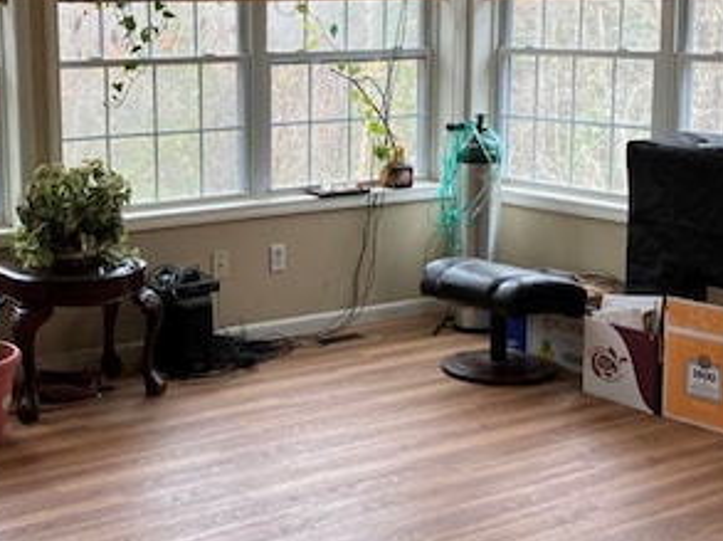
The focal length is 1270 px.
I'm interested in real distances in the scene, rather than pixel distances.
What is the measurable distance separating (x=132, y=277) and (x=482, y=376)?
4.91 ft

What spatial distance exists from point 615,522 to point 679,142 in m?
1.72

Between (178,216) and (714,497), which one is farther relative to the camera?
(178,216)

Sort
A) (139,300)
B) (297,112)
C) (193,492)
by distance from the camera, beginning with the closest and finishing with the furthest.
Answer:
(193,492)
(139,300)
(297,112)

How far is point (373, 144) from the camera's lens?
6.16 m

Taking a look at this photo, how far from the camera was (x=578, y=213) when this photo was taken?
585cm

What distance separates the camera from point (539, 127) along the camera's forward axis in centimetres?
619

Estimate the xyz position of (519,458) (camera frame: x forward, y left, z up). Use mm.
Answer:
(4388, -524, -628)

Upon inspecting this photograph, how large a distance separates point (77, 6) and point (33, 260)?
1.20m

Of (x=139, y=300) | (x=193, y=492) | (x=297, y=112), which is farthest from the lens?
(x=297, y=112)

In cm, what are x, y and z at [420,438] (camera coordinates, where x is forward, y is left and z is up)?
(455, -20, -59)

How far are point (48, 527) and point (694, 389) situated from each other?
2382mm

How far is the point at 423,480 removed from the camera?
13.6ft

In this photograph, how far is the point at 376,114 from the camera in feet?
20.2

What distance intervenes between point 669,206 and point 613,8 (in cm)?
121

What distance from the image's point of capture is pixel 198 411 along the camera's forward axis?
4.80m

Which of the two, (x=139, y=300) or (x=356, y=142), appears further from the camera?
(x=356, y=142)

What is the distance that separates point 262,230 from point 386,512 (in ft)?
6.94

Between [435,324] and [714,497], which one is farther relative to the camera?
[435,324]

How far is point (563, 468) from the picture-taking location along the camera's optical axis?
14.2ft

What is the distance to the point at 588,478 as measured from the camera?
4233 millimetres

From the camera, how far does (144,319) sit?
5.20m

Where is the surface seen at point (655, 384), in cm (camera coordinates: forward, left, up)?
(491, -109, -42)
